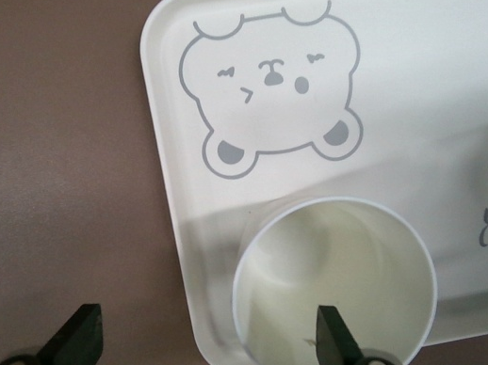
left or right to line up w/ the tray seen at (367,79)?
Right.
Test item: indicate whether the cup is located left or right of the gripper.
Right.
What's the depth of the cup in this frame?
Approx. 0.212 metres.
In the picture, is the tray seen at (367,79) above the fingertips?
Yes.
